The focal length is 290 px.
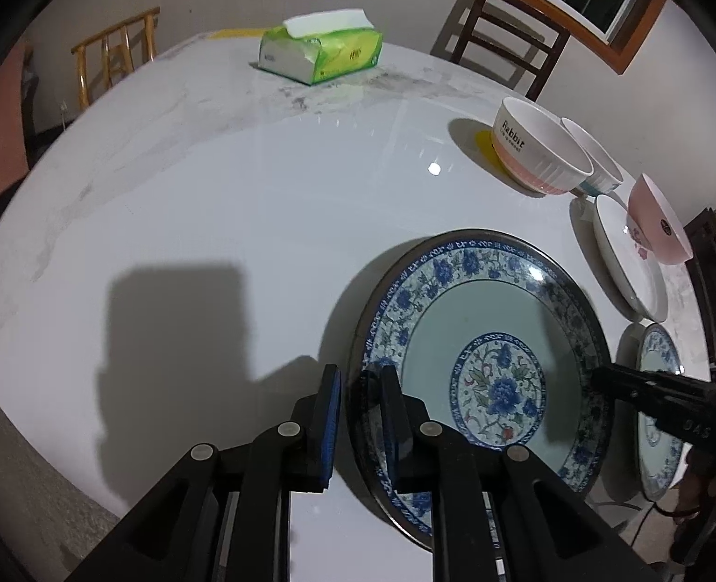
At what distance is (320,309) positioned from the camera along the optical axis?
0.153 m

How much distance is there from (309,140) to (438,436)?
8.91 inches

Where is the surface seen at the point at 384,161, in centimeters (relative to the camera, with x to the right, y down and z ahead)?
(2.1, -10.4, 21.5)

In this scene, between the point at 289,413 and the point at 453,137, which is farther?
the point at 453,137

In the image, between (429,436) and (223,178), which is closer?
(429,436)

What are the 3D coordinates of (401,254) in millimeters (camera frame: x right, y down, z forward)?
(27, -23, 178)

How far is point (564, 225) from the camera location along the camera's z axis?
0.237m

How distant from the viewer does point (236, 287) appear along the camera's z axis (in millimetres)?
149

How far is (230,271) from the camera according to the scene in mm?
153

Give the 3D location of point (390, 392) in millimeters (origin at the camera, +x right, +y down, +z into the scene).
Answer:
(12, 36, 97)

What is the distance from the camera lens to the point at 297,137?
213mm

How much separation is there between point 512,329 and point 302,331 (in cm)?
12.6

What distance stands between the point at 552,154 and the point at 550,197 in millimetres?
88

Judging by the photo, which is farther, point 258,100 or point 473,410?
point 258,100

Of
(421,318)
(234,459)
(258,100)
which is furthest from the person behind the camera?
(258,100)

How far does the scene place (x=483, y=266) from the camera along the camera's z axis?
0.554 ft

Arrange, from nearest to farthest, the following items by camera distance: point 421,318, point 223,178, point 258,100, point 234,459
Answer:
1. point 234,459
2. point 421,318
3. point 223,178
4. point 258,100

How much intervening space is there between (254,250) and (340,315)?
0.211 ft

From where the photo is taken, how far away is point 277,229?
6.67 inches

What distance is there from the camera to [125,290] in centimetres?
13.4

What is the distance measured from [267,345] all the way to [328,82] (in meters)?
0.301

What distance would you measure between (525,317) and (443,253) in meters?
0.073

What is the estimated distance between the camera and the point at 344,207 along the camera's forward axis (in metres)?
0.186
